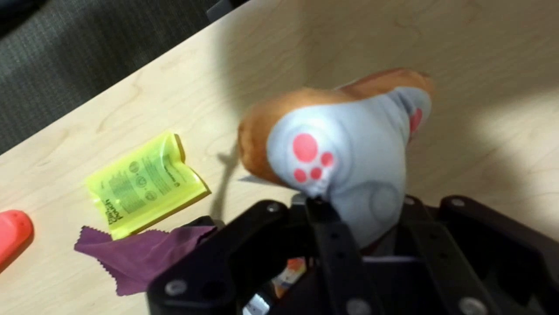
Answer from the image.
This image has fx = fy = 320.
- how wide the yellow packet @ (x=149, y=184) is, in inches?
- ~2.5 in
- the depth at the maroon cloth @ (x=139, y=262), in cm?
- ~23.5 cm
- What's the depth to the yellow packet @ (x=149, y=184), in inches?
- ~10.4 in
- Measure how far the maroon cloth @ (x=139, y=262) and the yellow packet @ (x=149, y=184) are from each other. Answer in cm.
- ~6.2 cm
